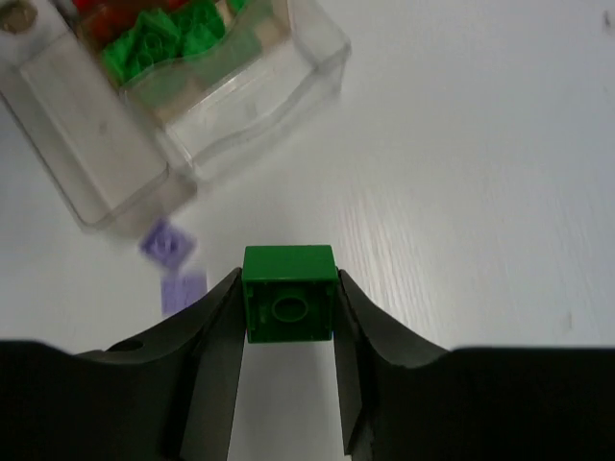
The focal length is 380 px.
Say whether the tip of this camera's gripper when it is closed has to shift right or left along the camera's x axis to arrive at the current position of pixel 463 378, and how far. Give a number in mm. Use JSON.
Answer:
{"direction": "right", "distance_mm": 21}

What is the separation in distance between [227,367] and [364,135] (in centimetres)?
26.9

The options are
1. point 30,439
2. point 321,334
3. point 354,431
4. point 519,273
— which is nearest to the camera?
point 30,439

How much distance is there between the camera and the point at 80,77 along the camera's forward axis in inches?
14.32

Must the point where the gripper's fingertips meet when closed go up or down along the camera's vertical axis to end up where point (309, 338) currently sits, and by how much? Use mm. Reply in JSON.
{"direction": "down", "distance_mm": 20}

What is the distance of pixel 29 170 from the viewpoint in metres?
0.351

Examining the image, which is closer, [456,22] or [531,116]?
[531,116]

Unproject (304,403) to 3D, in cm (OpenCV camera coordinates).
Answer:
(-0.3, 13.2, 29.5)

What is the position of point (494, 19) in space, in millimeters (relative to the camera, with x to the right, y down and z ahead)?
(171, -198, 340)

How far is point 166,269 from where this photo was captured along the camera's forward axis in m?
0.323

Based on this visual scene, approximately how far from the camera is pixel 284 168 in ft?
1.086

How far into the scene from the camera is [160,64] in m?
0.288

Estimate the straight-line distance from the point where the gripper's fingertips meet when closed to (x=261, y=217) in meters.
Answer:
0.182

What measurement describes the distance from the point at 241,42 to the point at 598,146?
31.2 cm

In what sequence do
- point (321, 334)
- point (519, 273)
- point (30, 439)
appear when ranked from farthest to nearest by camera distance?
point (519, 273)
point (321, 334)
point (30, 439)

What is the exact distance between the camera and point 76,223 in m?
0.338

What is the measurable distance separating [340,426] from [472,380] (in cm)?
29.0

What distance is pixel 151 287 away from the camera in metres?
0.322

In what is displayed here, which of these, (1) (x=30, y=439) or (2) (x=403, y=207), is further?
(2) (x=403, y=207)

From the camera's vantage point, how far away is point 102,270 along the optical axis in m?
0.328

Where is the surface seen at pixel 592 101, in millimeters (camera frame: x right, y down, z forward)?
(244, -116, 319)

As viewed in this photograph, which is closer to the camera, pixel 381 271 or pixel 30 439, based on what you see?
pixel 30 439

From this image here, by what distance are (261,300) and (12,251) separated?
329mm

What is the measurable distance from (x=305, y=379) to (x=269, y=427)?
0.046 meters

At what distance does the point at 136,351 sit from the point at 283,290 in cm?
6.1

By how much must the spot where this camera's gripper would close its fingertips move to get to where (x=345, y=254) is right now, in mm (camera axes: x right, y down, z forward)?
(38, -2, 164)

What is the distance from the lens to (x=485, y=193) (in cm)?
31.3
